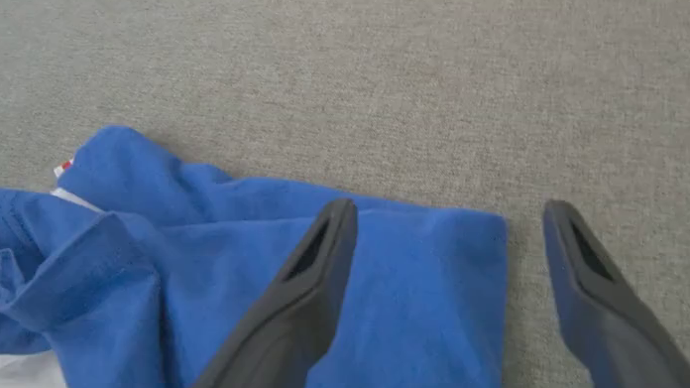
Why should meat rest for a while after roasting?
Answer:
Resting helps the meat keep more of its juices when it is cut.
In this picture, how far from the camera is the spot at pixel [119, 67] (m)? Roughly is fine.
Answer:
About 0.34 meters.
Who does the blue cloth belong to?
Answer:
I can't tell who owns the blue cloth from the photo.
Which has more distance from the camera: the spot at pixel [230, 162] or the garment @ [215, 311]?
Answer:
The farther one is the spot at pixel [230, 162].
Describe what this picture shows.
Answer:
Two dark gripper fingers reach over a piece of blue cloth, with some white material beside it, on a grey woven-looking surface.
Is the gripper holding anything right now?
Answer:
No, its two fingers are apart and nothing appears to be gripped between them.
